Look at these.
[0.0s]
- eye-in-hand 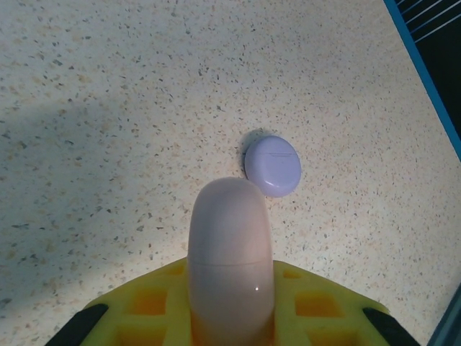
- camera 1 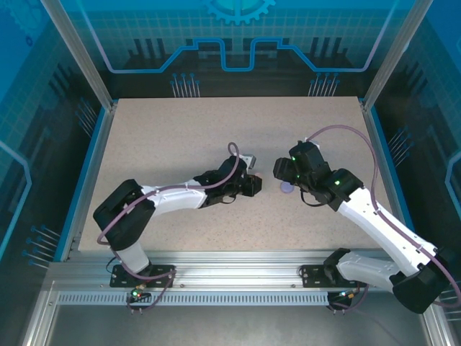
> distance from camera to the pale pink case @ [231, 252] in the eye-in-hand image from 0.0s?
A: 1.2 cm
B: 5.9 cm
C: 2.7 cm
B
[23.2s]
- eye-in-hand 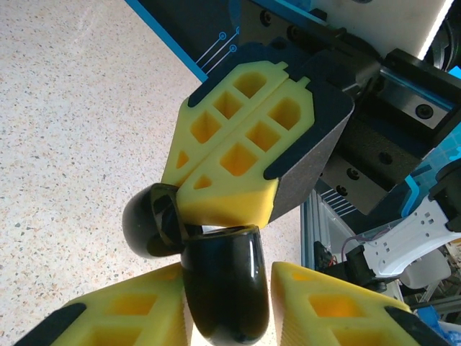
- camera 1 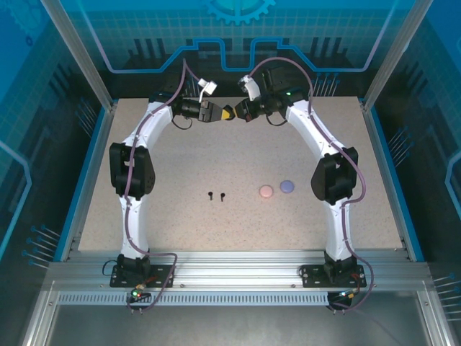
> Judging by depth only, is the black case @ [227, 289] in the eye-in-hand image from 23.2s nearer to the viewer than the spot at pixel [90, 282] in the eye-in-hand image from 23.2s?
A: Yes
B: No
A
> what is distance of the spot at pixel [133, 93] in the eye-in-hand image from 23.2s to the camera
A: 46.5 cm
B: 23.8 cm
A
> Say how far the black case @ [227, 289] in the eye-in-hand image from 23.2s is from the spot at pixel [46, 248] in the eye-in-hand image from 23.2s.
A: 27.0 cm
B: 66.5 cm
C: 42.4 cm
A
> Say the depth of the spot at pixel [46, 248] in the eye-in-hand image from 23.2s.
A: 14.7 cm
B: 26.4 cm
B
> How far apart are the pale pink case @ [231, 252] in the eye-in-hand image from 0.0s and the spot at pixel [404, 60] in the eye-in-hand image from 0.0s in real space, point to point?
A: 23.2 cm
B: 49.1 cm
B
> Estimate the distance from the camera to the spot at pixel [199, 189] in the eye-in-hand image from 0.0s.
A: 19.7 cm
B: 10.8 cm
A
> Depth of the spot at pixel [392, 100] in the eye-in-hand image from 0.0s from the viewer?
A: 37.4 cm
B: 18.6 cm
A
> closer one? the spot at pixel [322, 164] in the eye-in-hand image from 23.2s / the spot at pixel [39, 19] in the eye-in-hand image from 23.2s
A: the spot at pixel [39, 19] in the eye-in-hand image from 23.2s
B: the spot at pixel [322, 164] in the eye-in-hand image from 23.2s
B
